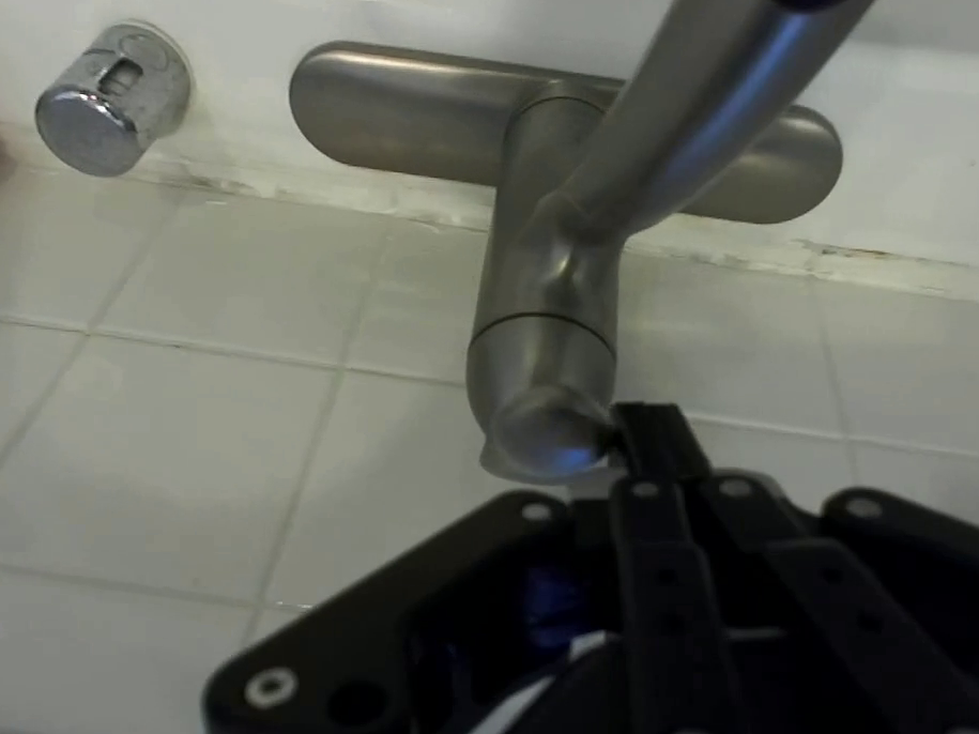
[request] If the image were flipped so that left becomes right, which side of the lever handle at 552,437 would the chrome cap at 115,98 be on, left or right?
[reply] right
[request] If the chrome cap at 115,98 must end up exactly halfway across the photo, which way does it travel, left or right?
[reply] right
